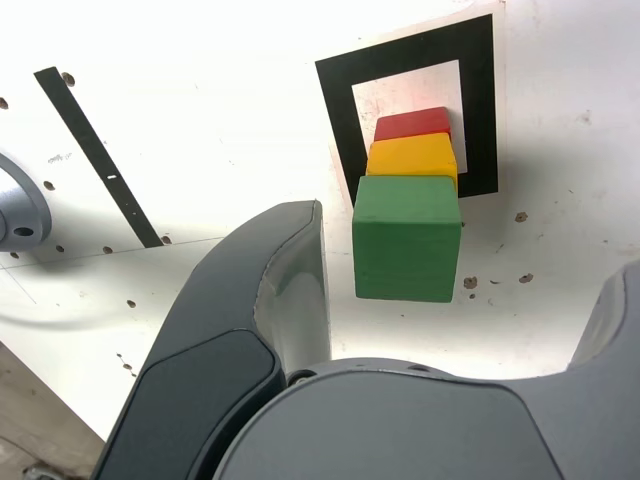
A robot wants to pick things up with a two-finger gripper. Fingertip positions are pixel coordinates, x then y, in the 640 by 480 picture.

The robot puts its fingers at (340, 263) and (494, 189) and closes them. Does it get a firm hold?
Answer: Yes

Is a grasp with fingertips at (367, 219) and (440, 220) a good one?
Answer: No

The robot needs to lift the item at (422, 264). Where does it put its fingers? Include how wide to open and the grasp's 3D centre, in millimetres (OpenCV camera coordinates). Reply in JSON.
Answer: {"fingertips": [[334, 220], [476, 219]], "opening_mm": 62, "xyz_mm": [38, -9, 174]}

